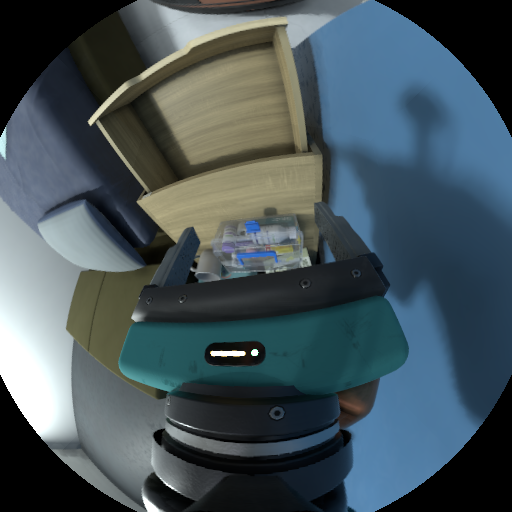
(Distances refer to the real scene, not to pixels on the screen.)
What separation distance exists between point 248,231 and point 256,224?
0.03m

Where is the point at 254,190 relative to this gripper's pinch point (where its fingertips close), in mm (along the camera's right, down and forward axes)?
(-1, -117, 213)

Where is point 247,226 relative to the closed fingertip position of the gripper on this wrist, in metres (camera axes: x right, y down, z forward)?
(-0.017, -0.037, 0.230)

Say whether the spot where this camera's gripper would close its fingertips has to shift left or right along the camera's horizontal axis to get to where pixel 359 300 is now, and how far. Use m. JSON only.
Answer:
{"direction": "right", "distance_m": 0.038}

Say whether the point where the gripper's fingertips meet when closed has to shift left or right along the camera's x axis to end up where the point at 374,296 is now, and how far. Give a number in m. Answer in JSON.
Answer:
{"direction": "right", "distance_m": 0.045}

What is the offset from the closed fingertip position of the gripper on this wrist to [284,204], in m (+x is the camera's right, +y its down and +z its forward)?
(0.072, -0.095, 0.247)

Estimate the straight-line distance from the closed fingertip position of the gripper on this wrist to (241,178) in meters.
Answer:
0.23

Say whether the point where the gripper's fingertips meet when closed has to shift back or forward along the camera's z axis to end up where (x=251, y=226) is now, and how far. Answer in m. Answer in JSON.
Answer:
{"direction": "forward", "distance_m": 0.237}

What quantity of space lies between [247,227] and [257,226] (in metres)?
0.02

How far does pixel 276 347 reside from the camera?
4.4 cm

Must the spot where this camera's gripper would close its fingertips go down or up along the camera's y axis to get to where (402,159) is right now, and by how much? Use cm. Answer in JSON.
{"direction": "up", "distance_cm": 5.3}

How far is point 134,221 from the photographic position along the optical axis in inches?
18.17

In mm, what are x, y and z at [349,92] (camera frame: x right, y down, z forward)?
(122, -214, 123)

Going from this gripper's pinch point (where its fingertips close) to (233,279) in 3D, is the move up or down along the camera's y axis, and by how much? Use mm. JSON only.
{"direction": "down", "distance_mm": 40}

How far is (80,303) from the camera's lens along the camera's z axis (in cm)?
70.9

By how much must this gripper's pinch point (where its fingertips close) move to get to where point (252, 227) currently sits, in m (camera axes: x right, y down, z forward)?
(-0.006, -0.036, 0.240)

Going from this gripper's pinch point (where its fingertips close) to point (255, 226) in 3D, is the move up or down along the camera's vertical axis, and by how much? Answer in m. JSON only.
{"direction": "up", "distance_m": 0.038}

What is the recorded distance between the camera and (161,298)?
6.9 centimetres

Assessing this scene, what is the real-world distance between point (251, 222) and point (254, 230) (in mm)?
26

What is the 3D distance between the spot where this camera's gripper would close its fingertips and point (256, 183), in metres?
0.23
